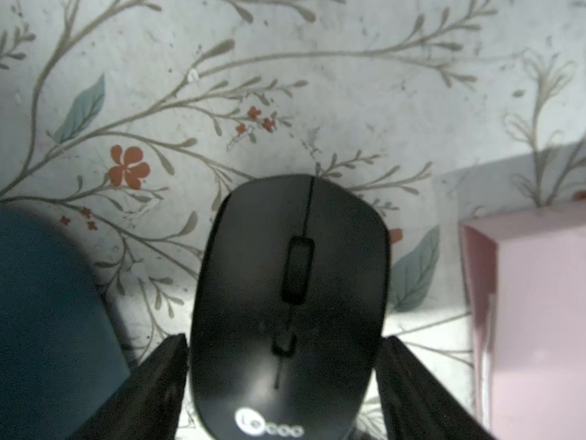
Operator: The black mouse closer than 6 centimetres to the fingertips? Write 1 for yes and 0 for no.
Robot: 1
